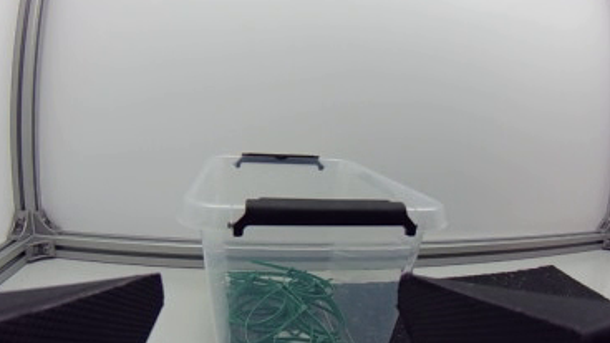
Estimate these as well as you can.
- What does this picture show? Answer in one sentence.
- It shows a see-through plastic tub holding thin green strands, viewed from between two dark gripper fingers in a white enclosure.
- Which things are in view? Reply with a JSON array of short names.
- ["clear plastic container", "black handles", "green strands", "gripper fingers", "dark flat patch", "metal frame", "white wall", "white surface"]
- How far is the spot at (x=189, y=141) from where the picture was taken? Roughly is fine.
- Roughly 59 centimeters.
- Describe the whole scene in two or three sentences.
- A clear plastic container with black handles stands on a white surface, with a tangle of thin green strands inside it. Two dark gripper fingers reach in from the lower corners, and a dark, flat patch lies to the right. Plain white walls and metal framing enclose the area.
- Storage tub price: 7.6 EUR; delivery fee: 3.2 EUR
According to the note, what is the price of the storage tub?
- The storage tub's price is 7.6 EUR.
